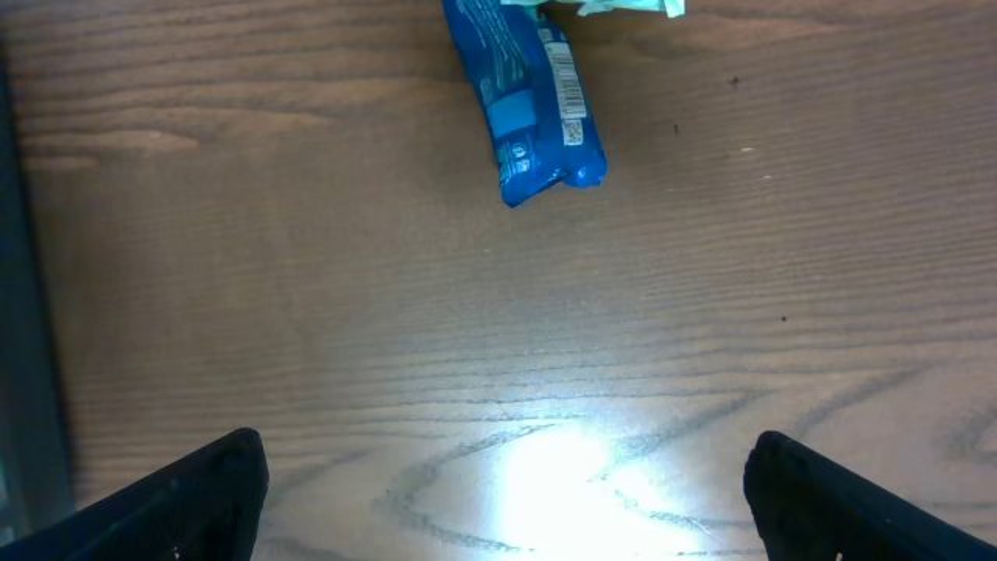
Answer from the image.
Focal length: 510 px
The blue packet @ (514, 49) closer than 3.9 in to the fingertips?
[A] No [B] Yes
[A]
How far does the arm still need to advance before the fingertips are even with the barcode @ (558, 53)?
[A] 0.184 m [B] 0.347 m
[A]
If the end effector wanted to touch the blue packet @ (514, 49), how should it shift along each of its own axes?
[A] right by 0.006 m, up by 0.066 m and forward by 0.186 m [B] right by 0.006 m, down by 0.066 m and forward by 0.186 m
[A]
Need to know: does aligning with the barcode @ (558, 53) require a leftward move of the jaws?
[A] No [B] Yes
[A]
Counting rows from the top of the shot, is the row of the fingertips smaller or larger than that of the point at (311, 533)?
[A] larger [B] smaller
[B]
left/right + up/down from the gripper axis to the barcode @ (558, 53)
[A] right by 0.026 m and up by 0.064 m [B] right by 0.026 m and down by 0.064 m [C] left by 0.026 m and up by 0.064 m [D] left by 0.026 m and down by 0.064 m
[A]
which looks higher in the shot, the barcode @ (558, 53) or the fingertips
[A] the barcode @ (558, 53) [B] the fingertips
[A]
